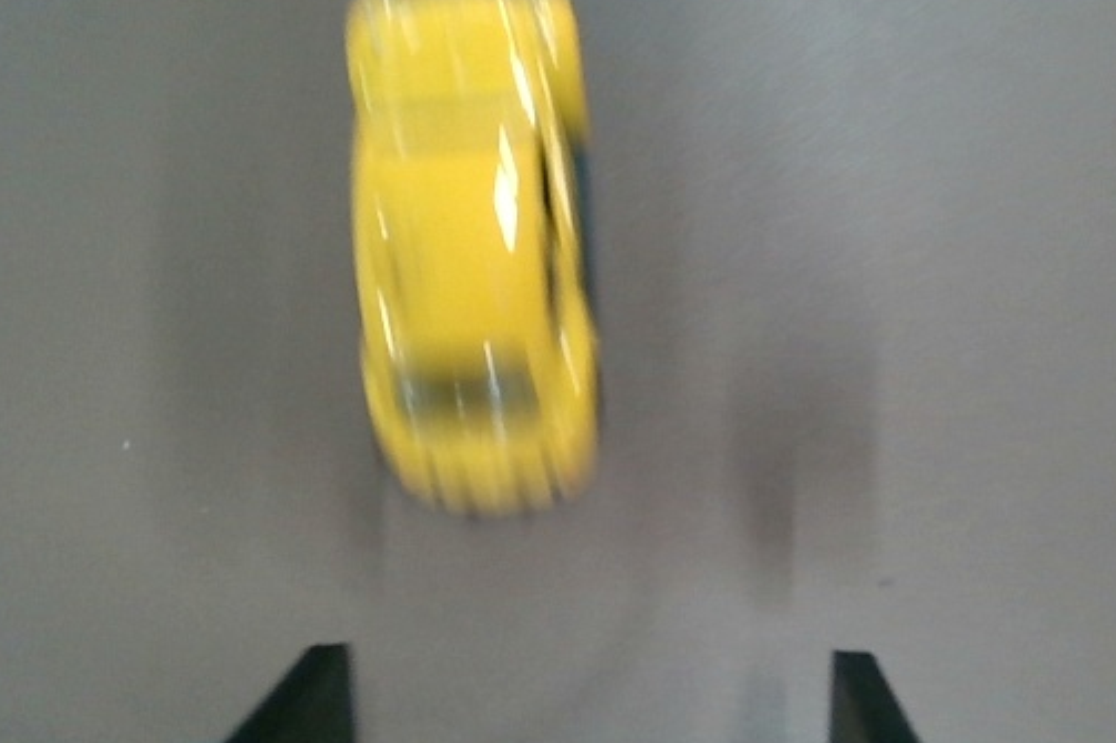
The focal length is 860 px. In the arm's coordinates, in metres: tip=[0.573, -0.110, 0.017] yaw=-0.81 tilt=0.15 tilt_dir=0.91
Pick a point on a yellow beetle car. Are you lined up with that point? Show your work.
Yellow beetle car: pixel (464, 52)
Going straight down, the gripper lands at: (606, 641)
Error right in the picture ≈ -0.023 m
Error up in the picture ≈ 0.115 m
Picture right, in the arm's axes = (cos(yaw), sin(yaw)) = (cos(-0.81), sin(-0.81)) = (0.689, -0.724)
Picture up, in the arm's axes = (-sin(yaw), cos(yaw)) = (0.724, 0.689)
Move = error right × picture right + error up × picture up = -0.023 × (0.689, -0.724) + 0.115 × (0.724, 0.689) = (0.067, 0.096) m
Target = tip + move = (0.573, -0.110) + (0.067, 0.096) = (0.640, -0.014) m
Length of the move = √(0.067² + 0.096²) = 0.117 m
Lined up (within 0.02 m)? 0.117 ≥ 0.02, so no
